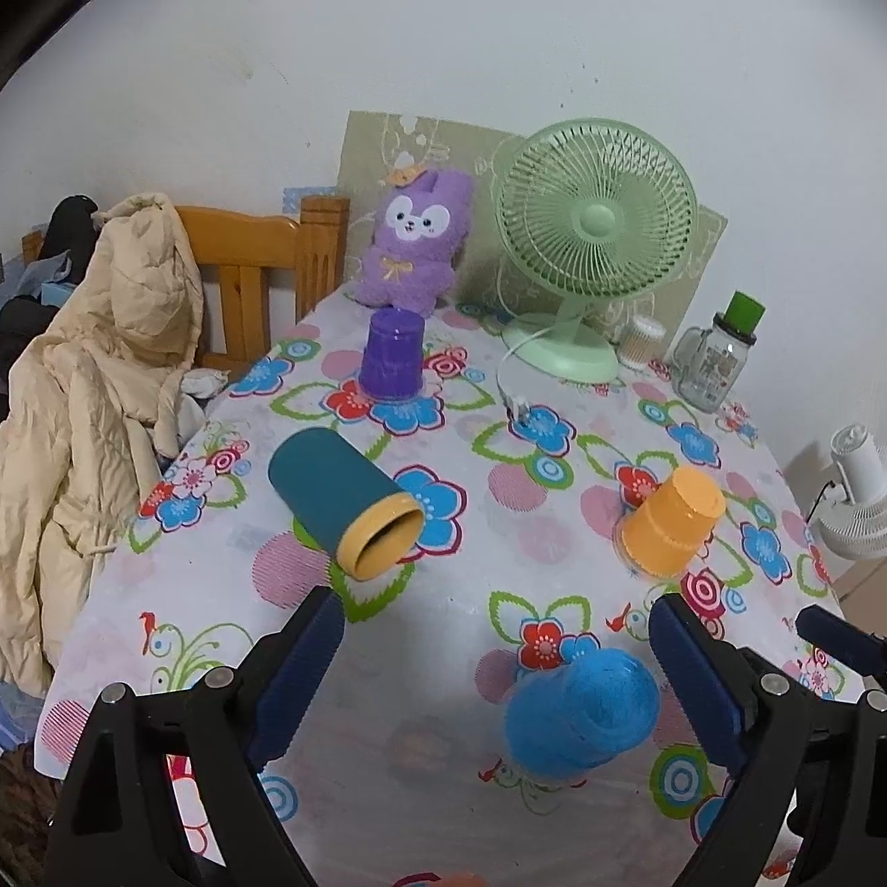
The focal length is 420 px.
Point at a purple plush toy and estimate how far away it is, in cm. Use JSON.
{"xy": [422, 223], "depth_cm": 47.4}
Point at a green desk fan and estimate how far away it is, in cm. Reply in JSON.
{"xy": [596, 211], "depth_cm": 34.3}
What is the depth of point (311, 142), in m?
0.439
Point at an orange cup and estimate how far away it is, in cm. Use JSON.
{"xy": [660, 537], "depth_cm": 30.0}
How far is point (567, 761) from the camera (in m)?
0.170
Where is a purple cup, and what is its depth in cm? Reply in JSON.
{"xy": [391, 370], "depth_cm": 37.8}
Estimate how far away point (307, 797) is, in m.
0.159
